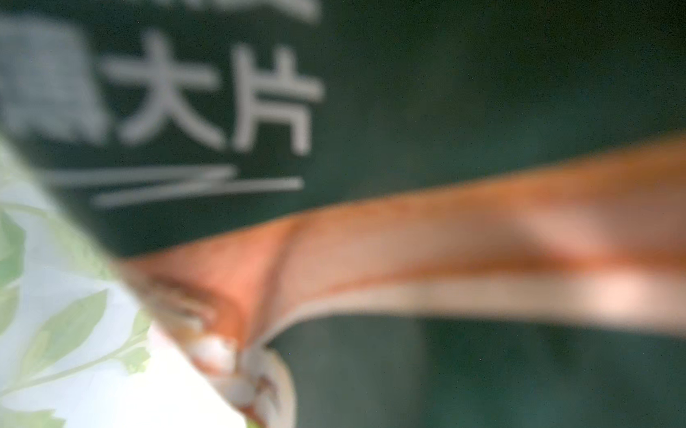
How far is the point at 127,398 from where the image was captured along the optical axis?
0.213 meters

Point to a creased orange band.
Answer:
(513, 232)

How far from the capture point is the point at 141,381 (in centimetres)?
22.3

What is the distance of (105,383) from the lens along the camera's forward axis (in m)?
0.196

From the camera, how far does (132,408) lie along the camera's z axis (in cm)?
21.8

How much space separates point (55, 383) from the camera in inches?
6.67

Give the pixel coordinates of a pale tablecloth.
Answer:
(27, 296)

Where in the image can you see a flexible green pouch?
[493,64]

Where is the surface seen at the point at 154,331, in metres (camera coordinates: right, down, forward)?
(-0.149, 0.087, 0.227)

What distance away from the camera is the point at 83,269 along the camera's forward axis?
176 mm

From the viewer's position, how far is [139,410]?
0.224 meters

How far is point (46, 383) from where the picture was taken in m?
0.166

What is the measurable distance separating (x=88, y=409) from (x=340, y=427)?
8.58 inches

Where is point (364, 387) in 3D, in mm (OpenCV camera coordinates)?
(4, 30, 51)
